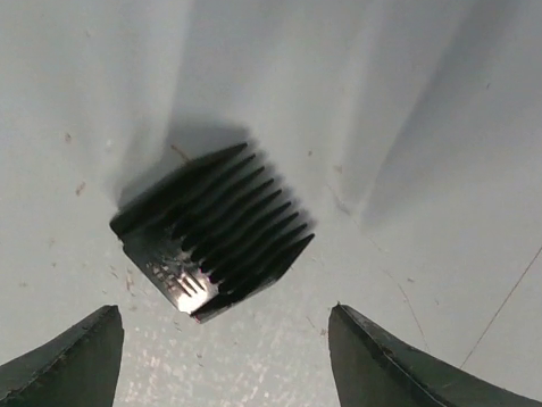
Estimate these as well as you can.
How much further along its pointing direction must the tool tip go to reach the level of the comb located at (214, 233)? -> About 0.9 inches.
